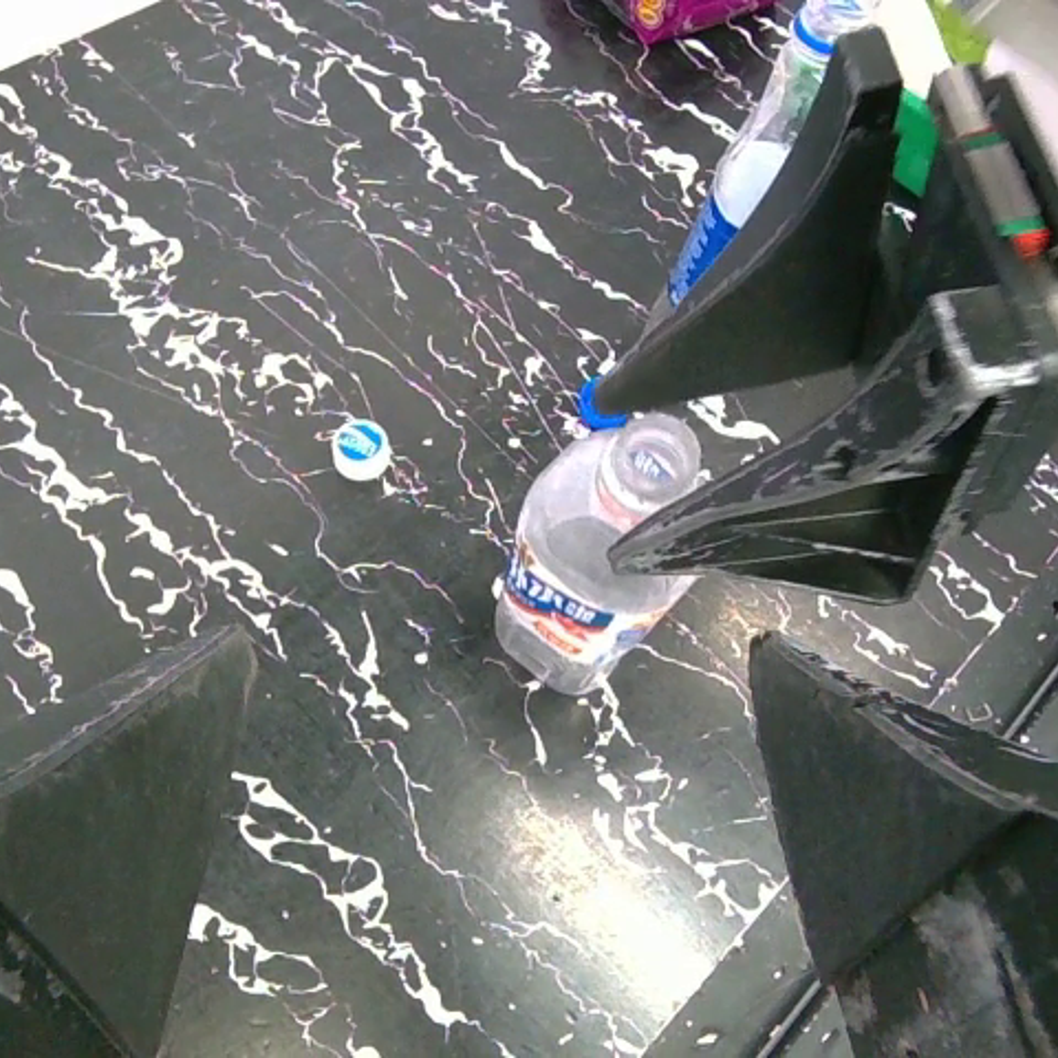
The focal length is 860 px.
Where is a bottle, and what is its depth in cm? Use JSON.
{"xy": [574, 616], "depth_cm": 32.8}
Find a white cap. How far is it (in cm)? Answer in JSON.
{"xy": [358, 446], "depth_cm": 46.4}
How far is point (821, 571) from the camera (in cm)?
23.7
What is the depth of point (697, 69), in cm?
64.5
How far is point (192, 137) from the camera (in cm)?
57.1
